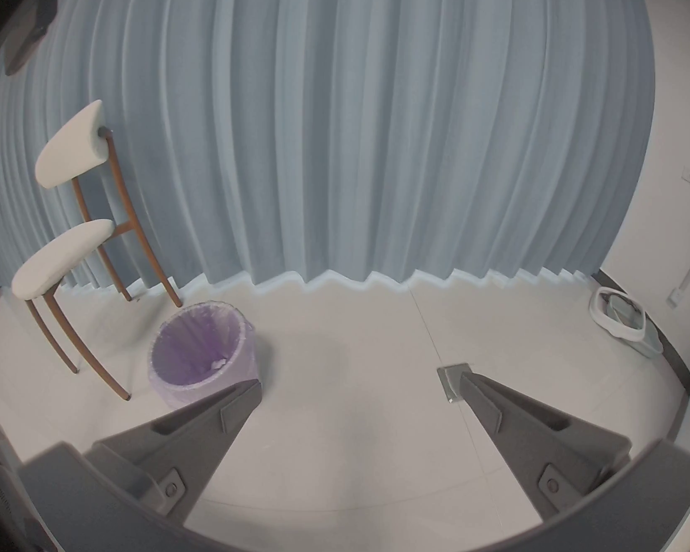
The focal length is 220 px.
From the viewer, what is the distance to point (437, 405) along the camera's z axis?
500 mm

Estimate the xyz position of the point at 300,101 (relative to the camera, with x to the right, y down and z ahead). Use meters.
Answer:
(-0.131, -0.476, 0.488)

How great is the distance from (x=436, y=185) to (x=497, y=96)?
37.7 centimetres

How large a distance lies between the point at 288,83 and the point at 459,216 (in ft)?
2.39

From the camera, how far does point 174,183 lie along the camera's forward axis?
65.7 cm

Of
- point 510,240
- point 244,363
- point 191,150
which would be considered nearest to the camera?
point 244,363

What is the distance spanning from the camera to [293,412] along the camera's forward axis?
1.631 feet

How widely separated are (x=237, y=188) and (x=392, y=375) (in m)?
0.74

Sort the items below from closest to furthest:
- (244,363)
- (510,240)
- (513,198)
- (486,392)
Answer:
(486,392)
(244,363)
(513,198)
(510,240)

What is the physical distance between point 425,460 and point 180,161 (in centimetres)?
108.2

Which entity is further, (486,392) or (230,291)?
(230,291)

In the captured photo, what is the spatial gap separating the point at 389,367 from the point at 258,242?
628 millimetres

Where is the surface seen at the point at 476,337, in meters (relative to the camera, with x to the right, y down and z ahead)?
(0.471, 0.225, 0.678)

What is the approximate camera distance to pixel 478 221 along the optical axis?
2.434 feet

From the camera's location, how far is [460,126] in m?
0.55

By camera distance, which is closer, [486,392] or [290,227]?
[486,392]

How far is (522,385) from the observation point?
1.617ft

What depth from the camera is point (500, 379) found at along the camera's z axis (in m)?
0.54

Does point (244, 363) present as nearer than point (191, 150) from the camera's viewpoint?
Yes

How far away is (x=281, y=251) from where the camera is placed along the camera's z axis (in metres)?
0.87

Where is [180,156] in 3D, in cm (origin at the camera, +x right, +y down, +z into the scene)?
(-53.4, -37.7, 54.2)

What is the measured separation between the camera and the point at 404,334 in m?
0.71

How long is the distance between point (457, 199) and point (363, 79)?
50.7 centimetres
